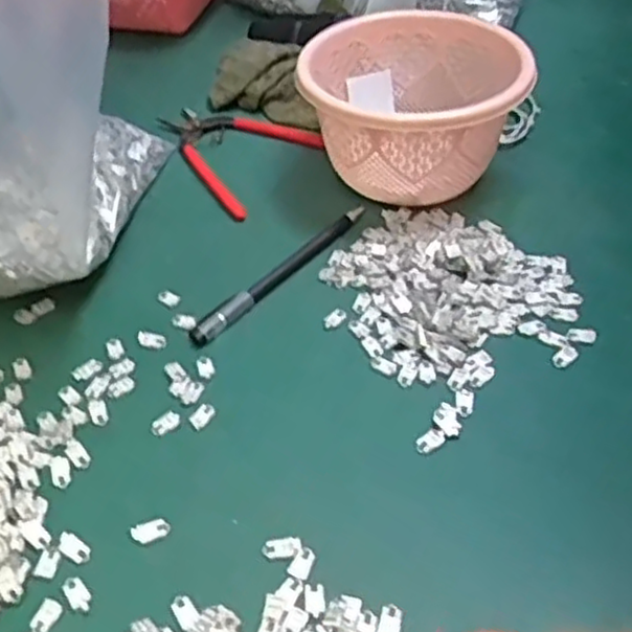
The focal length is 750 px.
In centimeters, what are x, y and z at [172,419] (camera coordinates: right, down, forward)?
(-7.5, 5.4, 39.4)

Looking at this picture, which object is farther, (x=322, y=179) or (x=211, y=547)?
(x=322, y=179)

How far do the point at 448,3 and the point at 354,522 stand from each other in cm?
51.6

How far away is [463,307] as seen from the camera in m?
0.437

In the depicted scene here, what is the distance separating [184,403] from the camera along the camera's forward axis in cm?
40.1

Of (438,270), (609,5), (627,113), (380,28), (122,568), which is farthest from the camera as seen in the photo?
(609,5)

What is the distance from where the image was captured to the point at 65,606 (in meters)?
0.325

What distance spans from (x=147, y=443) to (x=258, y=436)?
57mm

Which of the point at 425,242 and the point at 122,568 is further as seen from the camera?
the point at 425,242

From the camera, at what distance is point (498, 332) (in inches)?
16.90

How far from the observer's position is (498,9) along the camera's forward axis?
677 millimetres

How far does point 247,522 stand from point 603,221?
317mm

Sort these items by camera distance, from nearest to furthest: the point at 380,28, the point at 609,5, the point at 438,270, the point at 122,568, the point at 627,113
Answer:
the point at 122,568
the point at 438,270
the point at 380,28
the point at 627,113
the point at 609,5

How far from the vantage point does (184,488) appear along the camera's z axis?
0.366 m

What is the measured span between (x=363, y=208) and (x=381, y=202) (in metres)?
0.014

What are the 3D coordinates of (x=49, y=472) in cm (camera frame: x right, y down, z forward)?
(-13.2, 7.7, 37.2)

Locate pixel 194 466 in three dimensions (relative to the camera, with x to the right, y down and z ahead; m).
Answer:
(-0.061, 0.074, 0.374)

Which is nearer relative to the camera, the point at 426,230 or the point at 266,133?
the point at 426,230

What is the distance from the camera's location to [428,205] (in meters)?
0.508

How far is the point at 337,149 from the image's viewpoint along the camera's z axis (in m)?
0.500

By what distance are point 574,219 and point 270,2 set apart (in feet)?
1.294

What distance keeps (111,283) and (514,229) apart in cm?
26.4

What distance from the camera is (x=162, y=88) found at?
645 mm
